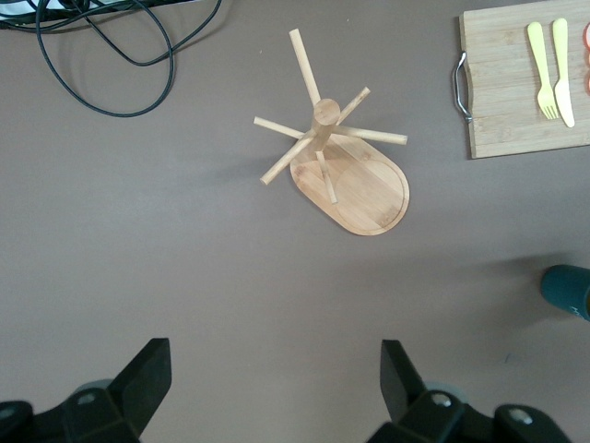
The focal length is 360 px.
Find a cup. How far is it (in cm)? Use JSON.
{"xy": [564, 281], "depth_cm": 55.5}
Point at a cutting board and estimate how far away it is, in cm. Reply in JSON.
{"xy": [509, 125], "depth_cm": 59.0}
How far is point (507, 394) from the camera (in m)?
0.64
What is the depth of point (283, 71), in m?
0.60
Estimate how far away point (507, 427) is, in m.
0.09
